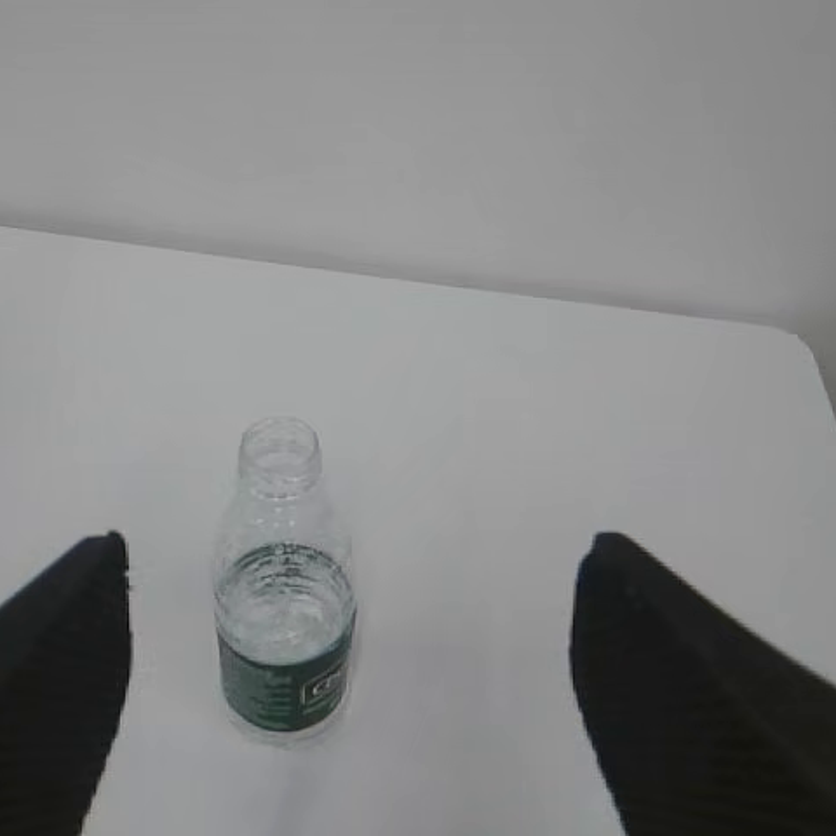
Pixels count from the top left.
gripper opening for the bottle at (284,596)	5.3cm
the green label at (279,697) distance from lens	35.6cm
